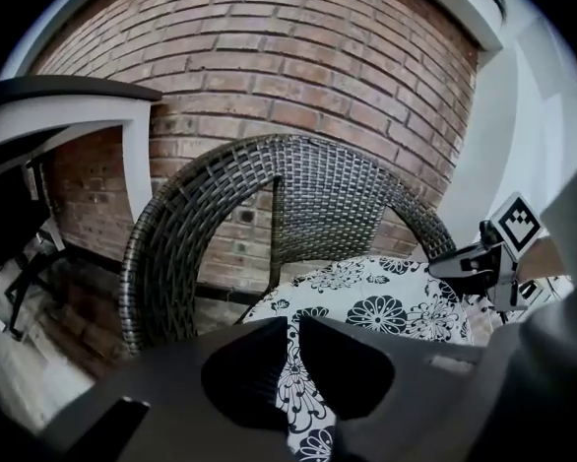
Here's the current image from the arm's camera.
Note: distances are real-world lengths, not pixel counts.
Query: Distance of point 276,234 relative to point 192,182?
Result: approximately 169 millimeters
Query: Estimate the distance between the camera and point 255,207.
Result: approximately 428 millimeters
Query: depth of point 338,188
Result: approximately 308 millimeters
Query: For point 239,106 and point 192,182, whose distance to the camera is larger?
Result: point 239,106
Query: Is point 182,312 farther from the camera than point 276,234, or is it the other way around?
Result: point 276,234
